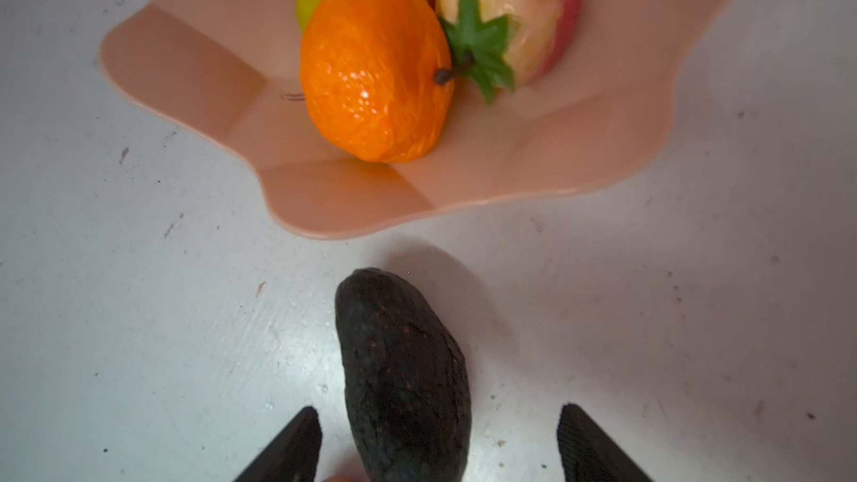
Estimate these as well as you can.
[request] If the frame stays fixed, which way must the picture move to put the bowl at pixel 199,56 in the centre, right or left?
[reply] right
[request] Assuming grippers parked at each side edge of the image and the closer one picks things up, will the right gripper pick up the bowl at pixel 199,56?
[reply] no
